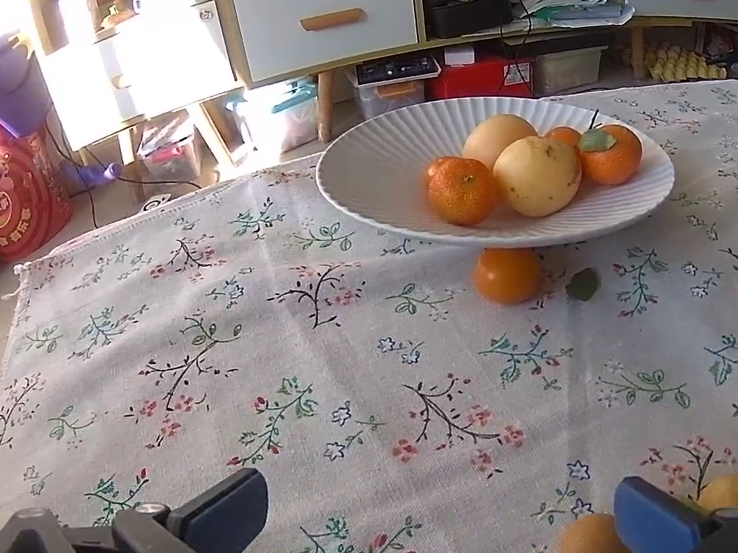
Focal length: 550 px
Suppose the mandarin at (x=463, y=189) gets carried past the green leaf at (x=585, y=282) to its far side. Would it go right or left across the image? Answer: Right.
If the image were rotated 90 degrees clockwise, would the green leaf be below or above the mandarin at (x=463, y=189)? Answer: Below.
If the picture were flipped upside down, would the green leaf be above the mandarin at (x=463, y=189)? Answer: Yes.
